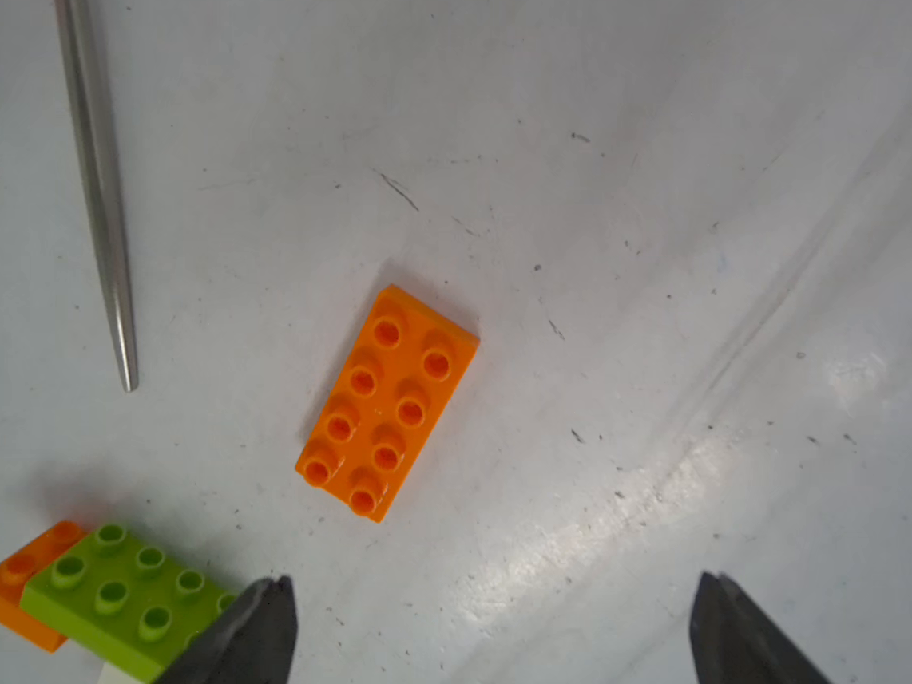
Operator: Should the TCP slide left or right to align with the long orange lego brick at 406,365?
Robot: left
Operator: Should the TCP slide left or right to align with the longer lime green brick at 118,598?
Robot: left
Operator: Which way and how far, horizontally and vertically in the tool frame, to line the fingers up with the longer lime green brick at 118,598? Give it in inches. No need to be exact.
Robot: left 5 inches and down 3 inches
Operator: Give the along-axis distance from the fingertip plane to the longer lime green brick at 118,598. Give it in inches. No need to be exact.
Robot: 2 inches
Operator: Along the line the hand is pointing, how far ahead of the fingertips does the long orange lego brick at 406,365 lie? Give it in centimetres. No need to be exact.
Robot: 7 centimetres
